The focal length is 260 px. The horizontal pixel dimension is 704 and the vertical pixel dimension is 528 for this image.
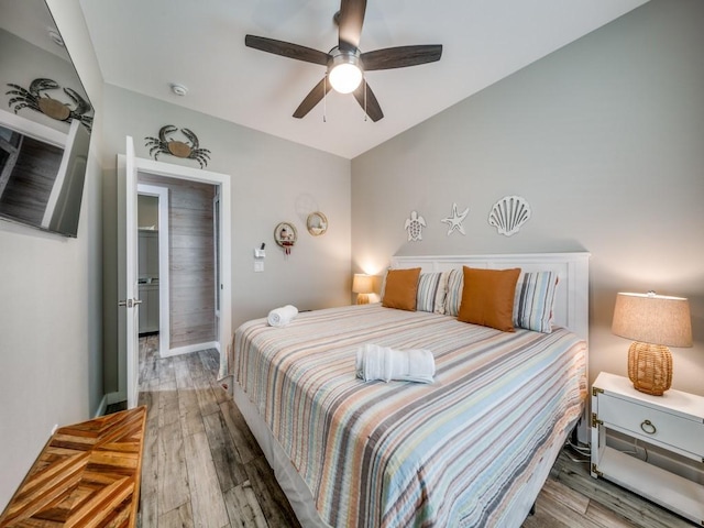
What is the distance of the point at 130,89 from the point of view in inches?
94.5

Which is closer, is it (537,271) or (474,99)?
(537,271)

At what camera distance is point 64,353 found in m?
1.33

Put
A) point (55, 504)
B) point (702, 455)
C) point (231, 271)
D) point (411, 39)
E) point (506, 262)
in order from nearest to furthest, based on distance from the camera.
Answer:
point (55, 504), point (702, 455), point (411, 39), point (506, 262), point (231, 271)

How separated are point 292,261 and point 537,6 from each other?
3070mm

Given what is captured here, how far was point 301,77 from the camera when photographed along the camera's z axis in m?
2.24

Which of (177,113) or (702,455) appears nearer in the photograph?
(702,455)

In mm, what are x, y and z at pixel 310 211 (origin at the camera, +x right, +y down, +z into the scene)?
(-564, -715, 3615)

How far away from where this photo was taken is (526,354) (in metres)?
1.37

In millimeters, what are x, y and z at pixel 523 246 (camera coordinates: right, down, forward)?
(1439, -143, 2225)

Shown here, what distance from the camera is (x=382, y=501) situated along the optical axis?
70 centimetres

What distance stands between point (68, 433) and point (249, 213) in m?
2.38

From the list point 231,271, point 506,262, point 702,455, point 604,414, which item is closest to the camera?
point 702,455

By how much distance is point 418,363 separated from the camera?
1.04 m

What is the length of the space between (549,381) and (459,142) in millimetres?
2262

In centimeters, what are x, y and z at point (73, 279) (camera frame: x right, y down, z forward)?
(-156, 9, 148)

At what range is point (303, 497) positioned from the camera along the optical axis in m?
1.14

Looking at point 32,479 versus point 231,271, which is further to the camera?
point 231,271

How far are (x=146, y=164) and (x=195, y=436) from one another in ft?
7.73

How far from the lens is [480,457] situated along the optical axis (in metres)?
0.83

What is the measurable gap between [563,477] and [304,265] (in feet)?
9.90

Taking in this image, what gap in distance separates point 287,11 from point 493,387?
239 centimetres

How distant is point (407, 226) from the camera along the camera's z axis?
10.6 ft
